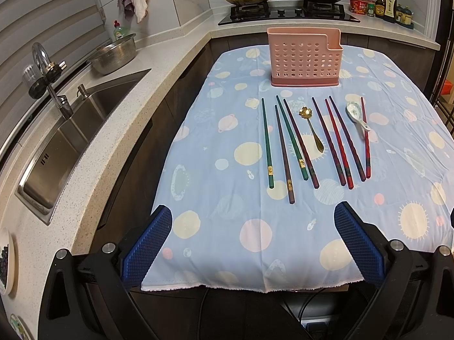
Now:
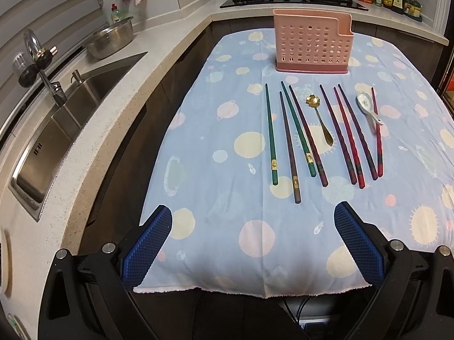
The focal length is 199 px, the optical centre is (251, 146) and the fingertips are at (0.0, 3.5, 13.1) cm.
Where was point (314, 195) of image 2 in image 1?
[307, 196]
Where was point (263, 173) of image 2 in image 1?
[260, 178]
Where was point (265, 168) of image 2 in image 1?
[262, 173]
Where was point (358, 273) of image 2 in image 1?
[352, 267]
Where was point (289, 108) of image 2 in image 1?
[284, 120]
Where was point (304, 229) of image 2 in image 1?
[298, 226]
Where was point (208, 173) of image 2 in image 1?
[210, 179]
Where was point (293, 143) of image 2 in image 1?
[287, 151]
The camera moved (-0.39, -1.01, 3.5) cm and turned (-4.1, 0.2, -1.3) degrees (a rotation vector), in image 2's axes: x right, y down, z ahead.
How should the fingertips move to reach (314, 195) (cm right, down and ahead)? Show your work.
In image 1: (307, 196)
Lens distortion: small
Corrected for the turn = (307, 196) rotated by (4.1, -0.2, 1.3) degrees = (304, 182)
Disparity in y = 182 - 195 = -13 px
Pixels from centre = 182 - 146 = 36 px
Depth = (focal length × move down - pixels from centre × move ahead) / disparity = (199 × (-1.01) - 36 × 3.5) / (-13) = (-200.99 - 126) / (-13) = -326.99 / (-13) = 25.2 cm
Right of the camera ≈ 8.4 cm
Down from the camera ≈ 6.6 cm
Offset = (right, down, depth) - fingertips = (8.4, 6.6, 25.2) - (0.0, 3.5, 13.1) = (8.4, 3.1, 12.1) cm
Between the fingers? no
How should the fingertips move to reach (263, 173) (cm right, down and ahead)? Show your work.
In image 1: (260, 178)
Lens distortion: small
Corrected for the turn = (260, 178) rotated by (4.1, -0.2, 1.3) degrees = (259, 164)
Disparity in y = 164 - 173 = -9 px, too small to triangulate
Depth ≈ 28.8 cm
Right of the camera = (x - centre x) × depth / focal length = (263 - 251) × 28.8 / 199 = 1.7 cm
Down from the camera = (y - centre y) × depth / focal length = (173 - 146) × 28.8 / 199 = 3.9 cm
Offset = (right, down, depth) - fingertips = (1.7, 3.9, 28.8) - (0.0, 3.5, 13.1) = (1.7, 0.4, 15.7) cm
Between the fingers? no
